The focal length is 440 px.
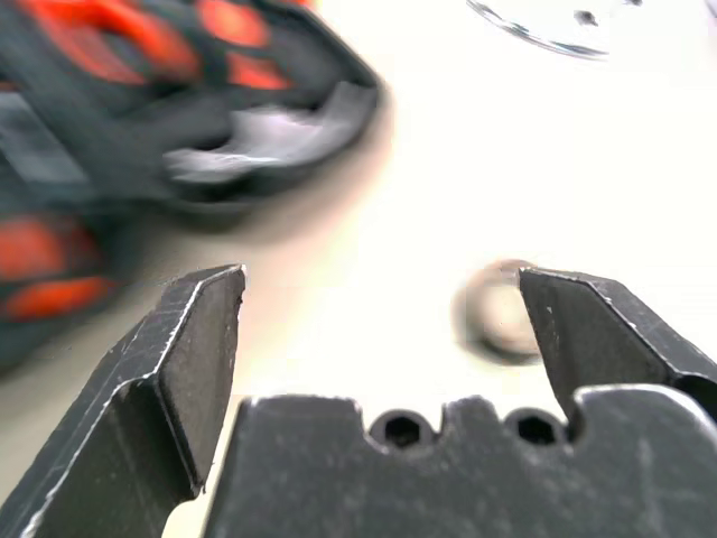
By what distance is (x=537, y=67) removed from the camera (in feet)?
1.010

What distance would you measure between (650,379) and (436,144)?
21.1cm

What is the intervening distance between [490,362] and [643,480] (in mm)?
158

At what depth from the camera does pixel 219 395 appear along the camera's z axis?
0.265 feet

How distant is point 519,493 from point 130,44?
26.5cm

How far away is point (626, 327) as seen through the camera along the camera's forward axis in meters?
0.067

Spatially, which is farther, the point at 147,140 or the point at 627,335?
the point at 147,140

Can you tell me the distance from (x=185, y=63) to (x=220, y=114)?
1.47 inches

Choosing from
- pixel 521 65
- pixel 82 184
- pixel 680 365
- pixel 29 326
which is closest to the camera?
pixel 680 365

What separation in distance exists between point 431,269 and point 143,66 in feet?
0.583

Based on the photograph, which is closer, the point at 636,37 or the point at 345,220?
the point at 345,220

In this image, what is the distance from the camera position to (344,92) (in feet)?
0.786

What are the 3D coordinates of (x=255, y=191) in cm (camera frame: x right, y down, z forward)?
(-4.5, -3.4, 20.4)

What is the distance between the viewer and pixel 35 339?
0.534 feet

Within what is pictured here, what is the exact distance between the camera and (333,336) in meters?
0.192

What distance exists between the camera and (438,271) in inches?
8.46

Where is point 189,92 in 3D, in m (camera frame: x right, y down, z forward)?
(-0.083, -0.087, 0.223)

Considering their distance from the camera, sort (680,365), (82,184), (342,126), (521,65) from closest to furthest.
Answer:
(680,365) → (82,184) → (342,126) → (521,65)

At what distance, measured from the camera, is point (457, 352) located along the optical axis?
0.196m

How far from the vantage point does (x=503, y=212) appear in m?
0.239

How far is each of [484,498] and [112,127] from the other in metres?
0.222

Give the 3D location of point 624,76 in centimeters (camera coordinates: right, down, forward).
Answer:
(19.2, -13.4, 31.6)
